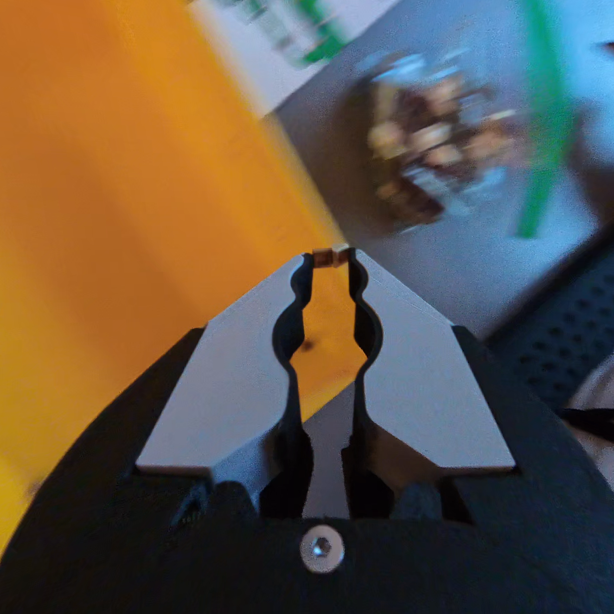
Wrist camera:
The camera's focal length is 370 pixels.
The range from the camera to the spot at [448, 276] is 12.1 in.
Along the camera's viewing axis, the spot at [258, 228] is 9.4 in out.
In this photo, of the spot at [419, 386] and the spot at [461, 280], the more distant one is the spot at [461, 280].
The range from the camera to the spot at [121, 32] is 8.7 in.
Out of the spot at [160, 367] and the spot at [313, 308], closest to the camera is the spot at [160, 367].
